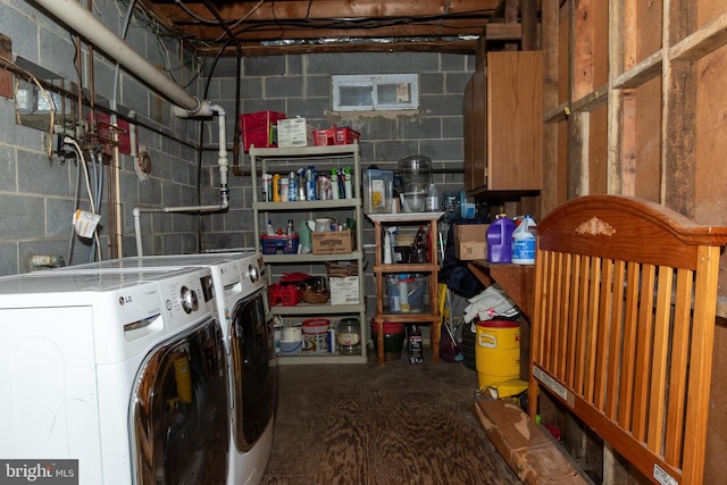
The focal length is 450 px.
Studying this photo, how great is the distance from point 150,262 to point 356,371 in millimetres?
1790

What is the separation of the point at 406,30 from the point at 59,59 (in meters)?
2.25

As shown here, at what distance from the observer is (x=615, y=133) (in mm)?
1545

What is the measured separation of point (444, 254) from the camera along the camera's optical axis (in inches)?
137

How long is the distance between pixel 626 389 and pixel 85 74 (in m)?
2.51

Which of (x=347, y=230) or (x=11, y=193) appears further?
(x=347, y=230)

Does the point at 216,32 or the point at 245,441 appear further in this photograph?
the point at 216,32

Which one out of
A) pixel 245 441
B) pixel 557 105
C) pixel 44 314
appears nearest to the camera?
pixel 44 314

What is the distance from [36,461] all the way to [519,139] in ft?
7.67

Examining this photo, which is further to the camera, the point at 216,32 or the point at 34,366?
the point at 216,32

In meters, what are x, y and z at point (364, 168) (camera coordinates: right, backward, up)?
(0.00, -3.63, 0.60)

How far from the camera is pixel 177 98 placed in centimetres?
283

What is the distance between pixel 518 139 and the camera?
240 cm

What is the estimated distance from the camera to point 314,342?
3.41 m

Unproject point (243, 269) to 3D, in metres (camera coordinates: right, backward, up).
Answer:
(-0.46, -1.70, -0.10)

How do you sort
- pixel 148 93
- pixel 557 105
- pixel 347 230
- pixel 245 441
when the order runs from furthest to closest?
pixel 347 230
pixel 148 93
pixel 557 105
pixel 245 441

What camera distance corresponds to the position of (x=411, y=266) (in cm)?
319

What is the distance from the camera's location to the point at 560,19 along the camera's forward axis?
2.14 metres

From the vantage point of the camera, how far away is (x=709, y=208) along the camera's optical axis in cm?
118

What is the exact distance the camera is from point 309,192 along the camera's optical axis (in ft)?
10.9

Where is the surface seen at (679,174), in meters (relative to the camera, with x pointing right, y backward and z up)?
(0.87, -1.23, 0.19)

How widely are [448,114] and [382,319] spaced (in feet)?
5.71

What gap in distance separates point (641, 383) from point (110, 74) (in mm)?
2656
